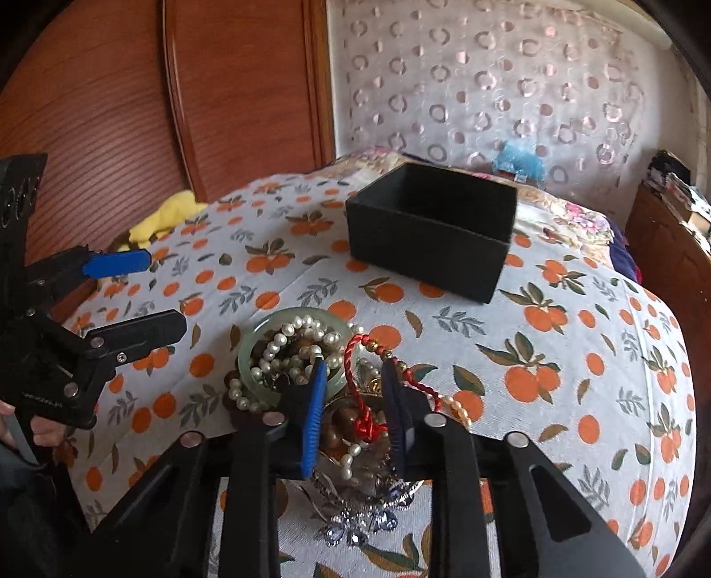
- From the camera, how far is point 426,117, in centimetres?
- 164.0 cm.
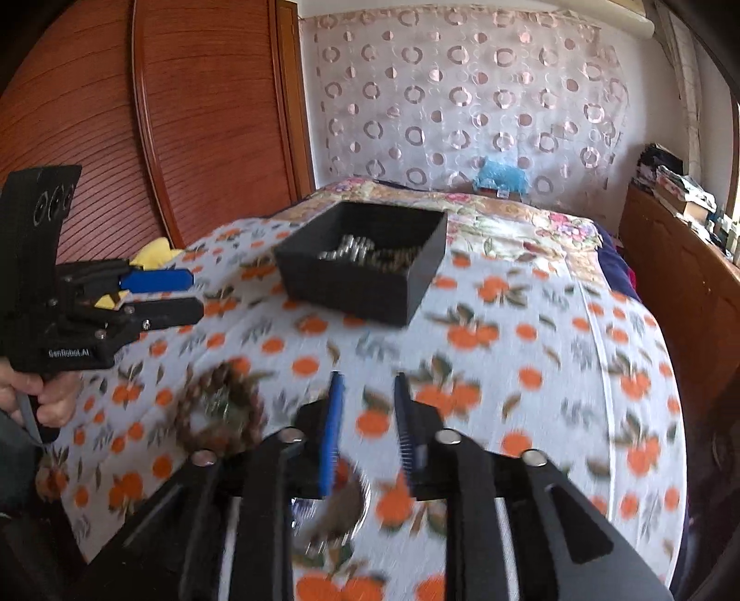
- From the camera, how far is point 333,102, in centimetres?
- 176.1 cm.
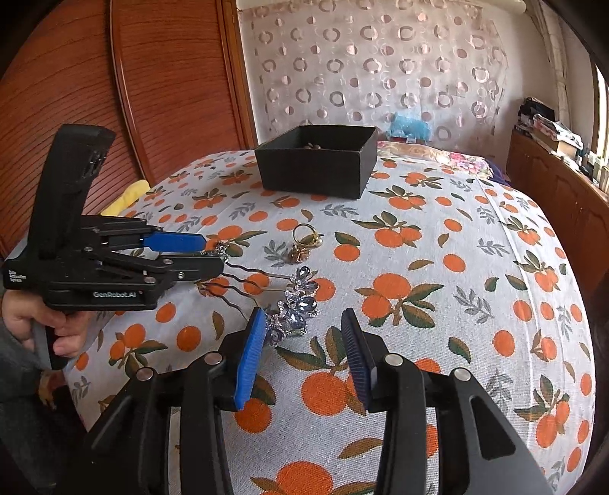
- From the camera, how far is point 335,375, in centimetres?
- 12.0 cm.
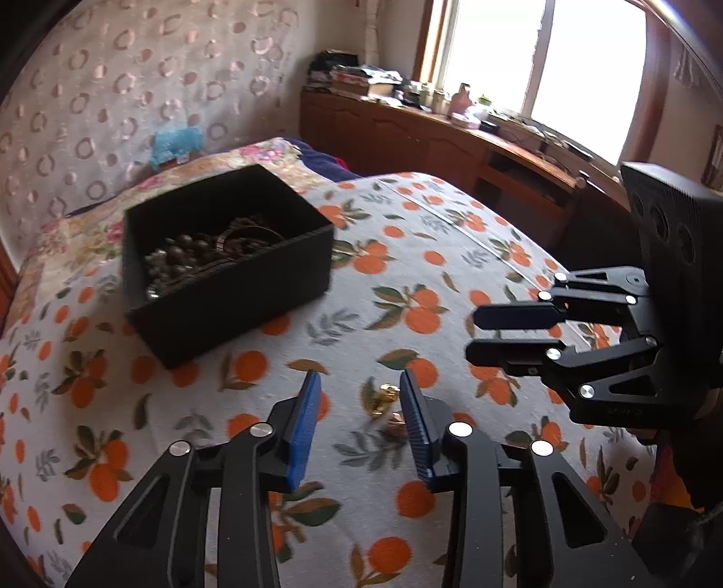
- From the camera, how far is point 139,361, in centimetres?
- 13.7 cm.
